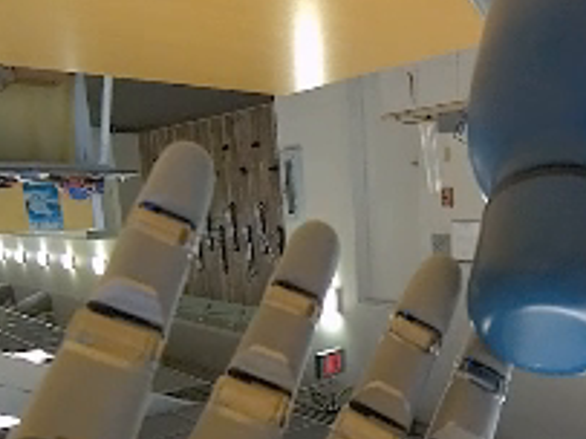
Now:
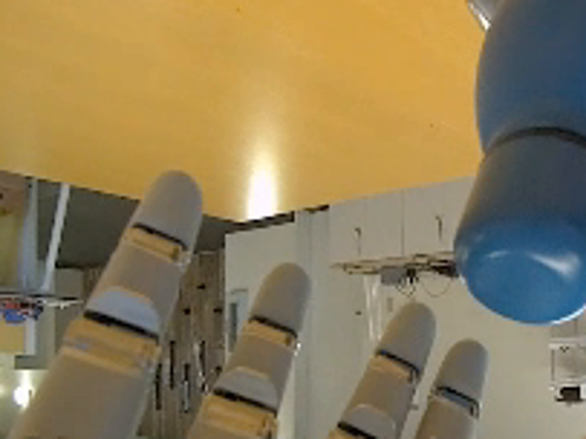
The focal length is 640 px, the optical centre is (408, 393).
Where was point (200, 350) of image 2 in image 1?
[260, 212]
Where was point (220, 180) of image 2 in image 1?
[262, 60]
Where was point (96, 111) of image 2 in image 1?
[126, 8]
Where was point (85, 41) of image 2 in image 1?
out of view
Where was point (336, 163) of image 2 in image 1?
[381, 35]
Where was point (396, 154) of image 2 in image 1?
[444, 19]
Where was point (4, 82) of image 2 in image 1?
out of view
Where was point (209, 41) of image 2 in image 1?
out of view
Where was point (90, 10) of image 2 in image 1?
out of view
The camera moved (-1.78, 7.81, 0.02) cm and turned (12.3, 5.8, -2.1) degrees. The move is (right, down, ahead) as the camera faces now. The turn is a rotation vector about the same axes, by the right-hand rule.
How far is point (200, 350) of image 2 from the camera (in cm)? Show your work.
Match in image 1: (260, 212)
Lens distortion: small, but non-square pixels can throw off triangulation
Estimated depth ≈ 728.2 cm
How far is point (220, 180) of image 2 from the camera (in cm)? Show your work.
Match in image 1: (262, 60)
Lens distortion: small, but non-square pixels can throw off triangulation
Estimated depth ≈ 153.6 cm
